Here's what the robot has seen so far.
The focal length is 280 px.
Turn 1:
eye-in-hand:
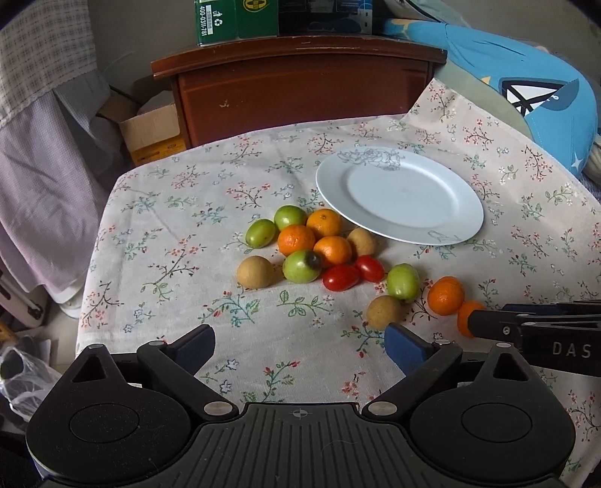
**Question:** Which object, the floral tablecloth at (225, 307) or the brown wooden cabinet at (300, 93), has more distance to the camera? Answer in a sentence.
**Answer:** The more distant is the brown wooden cabinet.

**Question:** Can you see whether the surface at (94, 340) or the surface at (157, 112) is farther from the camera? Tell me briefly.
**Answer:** the surface at (157, 112)

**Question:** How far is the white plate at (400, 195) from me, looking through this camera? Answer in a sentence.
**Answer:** The depth is 31 centimeters.

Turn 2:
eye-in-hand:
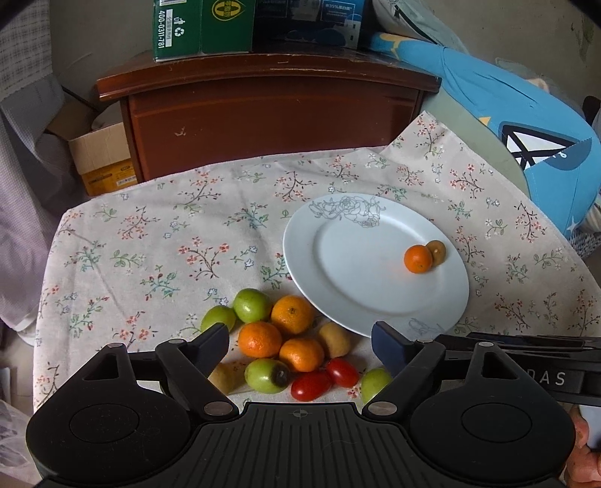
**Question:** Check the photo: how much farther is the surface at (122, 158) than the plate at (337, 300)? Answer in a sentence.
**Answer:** The surface at (122, 158) sits 16 centimeters further back.

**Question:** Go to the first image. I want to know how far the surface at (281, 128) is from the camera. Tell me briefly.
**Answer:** About 43 centimeters from the camera.

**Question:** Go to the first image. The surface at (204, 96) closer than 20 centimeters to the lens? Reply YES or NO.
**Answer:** NO

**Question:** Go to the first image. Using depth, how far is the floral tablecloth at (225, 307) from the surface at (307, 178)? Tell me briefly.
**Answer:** Best guess: 20 centimeters.

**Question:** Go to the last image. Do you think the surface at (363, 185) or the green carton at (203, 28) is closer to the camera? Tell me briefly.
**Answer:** The green carton at (203, 28), by the look of it.

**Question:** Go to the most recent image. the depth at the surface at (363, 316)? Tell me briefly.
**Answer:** 23 centimeters.

